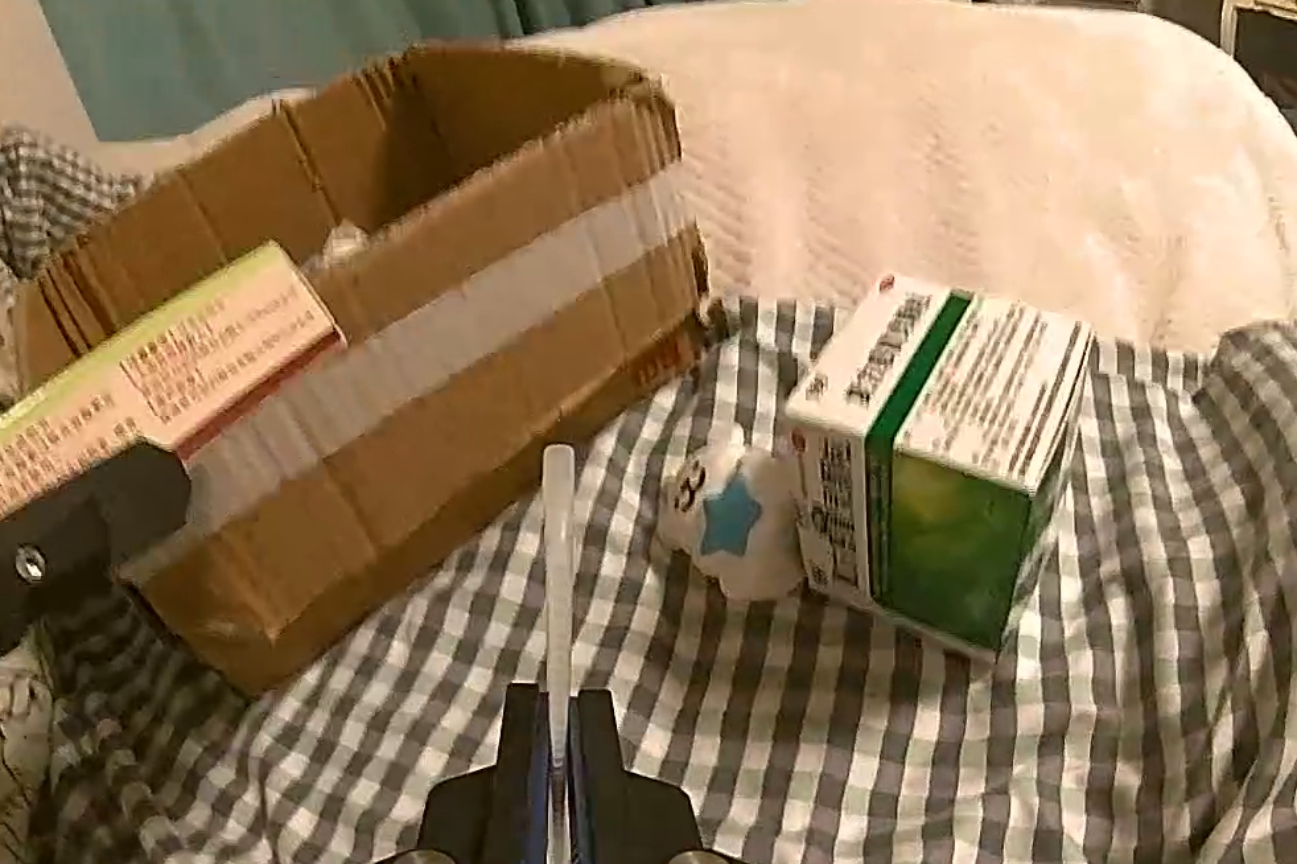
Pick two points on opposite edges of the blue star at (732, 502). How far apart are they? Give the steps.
Real size ≈ 2.8 cm
Edges: (729, 553), (735, 473)
Apparent size = √((735 - 729)² + (553 - 473)²) = 80 px
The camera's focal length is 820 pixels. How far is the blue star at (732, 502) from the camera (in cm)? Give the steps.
Distance from the camera = focal length × real size / apparent size = 820 × 2.8 / 80 = 28.7 cm
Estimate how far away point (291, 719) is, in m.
0.306
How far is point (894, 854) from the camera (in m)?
0.204
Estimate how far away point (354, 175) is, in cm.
45.4
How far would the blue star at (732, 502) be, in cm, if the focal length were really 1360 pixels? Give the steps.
Distance from the camera = focal length × real size / apparent size = 1360 × 2.8 / 80 = 47.6 cm
